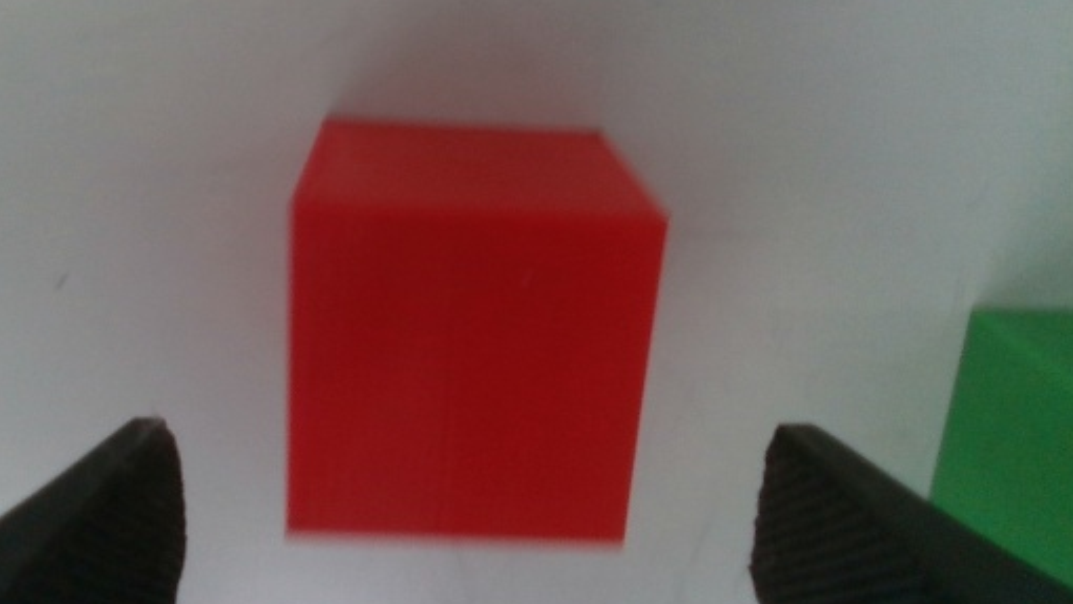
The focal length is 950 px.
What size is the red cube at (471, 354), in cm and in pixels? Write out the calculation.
Physical size: about 6.8 cm
Edges: (461, 536), (484, 126)
Apparent size = sqrt((484 - 461)^2 + (536 - 126)^2) = 411 px
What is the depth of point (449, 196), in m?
0.13
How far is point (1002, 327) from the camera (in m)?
0.18
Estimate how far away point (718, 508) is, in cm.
19.7
